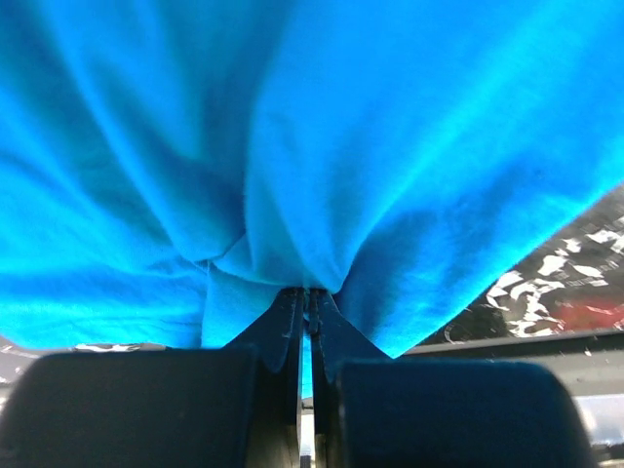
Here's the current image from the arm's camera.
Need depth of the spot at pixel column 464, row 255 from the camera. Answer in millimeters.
145

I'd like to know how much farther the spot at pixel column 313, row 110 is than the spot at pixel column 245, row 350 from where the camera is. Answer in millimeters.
71

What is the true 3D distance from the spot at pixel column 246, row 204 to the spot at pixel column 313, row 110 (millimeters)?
40

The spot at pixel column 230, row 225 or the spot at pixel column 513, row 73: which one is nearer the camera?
spot at pixel column 513, row 73

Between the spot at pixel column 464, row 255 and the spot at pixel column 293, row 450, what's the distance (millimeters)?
103

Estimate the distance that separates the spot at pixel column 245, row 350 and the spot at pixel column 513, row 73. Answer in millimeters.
105

